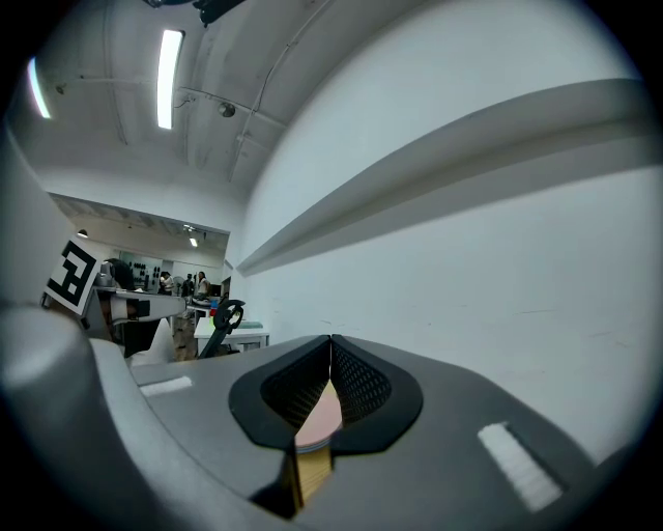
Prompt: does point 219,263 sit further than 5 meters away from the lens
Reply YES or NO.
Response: YES.

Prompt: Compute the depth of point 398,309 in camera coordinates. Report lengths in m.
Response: 0.452 meters.

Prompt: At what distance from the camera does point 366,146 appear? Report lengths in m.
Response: 0.450 meters.

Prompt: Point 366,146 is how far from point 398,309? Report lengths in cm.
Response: 54.2 centimeters.

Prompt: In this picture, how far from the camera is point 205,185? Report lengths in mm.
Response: 2427 millimeters.

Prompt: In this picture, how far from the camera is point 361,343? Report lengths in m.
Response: 0.092 meters.

